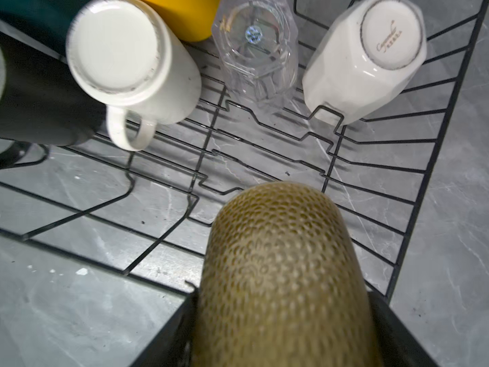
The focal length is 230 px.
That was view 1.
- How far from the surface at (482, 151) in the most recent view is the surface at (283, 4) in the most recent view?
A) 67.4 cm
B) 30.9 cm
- B
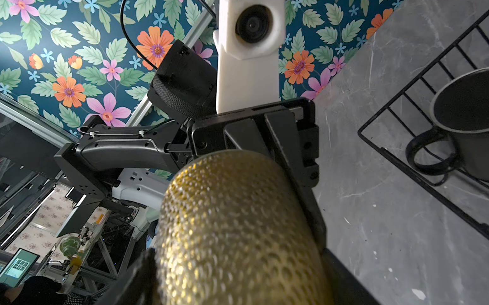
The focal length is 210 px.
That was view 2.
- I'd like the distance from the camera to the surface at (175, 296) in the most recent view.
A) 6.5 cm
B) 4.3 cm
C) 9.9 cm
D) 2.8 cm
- A
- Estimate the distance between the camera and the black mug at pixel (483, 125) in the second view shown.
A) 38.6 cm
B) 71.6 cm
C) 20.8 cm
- C
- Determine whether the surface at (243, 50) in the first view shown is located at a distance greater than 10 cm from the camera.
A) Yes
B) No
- A
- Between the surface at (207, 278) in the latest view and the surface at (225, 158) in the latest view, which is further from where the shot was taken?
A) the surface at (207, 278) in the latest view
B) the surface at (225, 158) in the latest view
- B
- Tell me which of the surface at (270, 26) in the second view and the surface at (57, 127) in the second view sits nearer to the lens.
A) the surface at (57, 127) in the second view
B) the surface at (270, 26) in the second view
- B
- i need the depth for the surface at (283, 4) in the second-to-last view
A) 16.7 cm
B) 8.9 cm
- A
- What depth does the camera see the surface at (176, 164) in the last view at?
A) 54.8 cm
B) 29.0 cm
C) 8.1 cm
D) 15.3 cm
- B
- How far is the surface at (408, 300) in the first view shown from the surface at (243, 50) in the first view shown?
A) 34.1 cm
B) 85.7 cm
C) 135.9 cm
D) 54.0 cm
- A
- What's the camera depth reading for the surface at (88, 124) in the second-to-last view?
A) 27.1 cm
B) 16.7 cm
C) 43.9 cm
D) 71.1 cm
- A
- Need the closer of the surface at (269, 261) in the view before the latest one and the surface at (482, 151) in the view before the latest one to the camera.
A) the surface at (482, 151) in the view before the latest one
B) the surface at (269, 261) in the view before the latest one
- B
